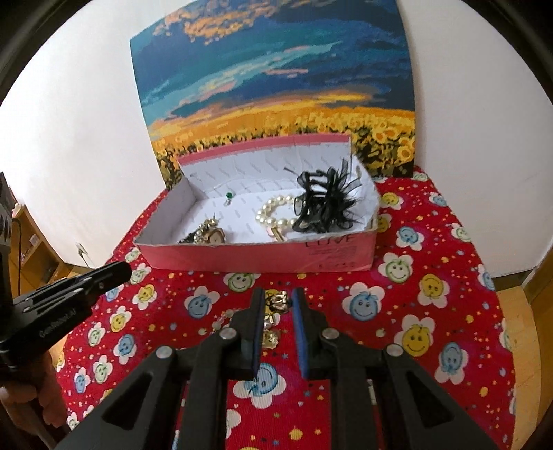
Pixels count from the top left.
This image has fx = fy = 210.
Is it the case that the surface at 121,367 lies farther from the camera than the surface at 168,269?
a. No b. Yes
a

Tell me how far into the scene the surface at 395,151 sits, measured from the camera.
a. 13.5 cm b. 29.4 cm
b

is the camera less than 40 cm away from the surface at 134,323
a. No b. Yes
b

